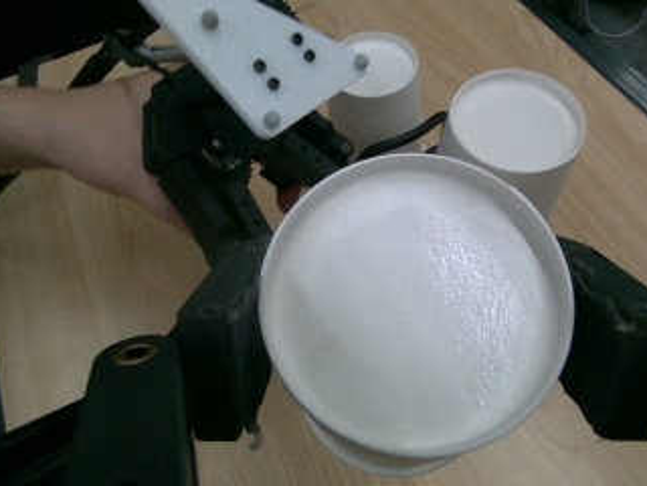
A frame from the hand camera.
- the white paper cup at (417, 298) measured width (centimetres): 5.4
